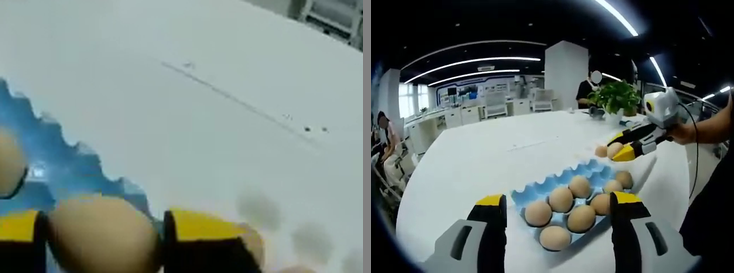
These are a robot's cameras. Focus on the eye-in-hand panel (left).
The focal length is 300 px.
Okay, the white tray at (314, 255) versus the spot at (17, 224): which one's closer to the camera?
the spot at (17, 224)

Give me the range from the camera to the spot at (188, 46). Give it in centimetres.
50.5 centimetres

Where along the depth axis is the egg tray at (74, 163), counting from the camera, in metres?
0.217 metres

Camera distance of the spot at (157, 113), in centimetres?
33.3 centimetres

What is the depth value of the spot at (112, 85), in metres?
0.356 metres

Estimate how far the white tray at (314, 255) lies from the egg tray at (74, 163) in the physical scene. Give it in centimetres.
21.8 centimetres

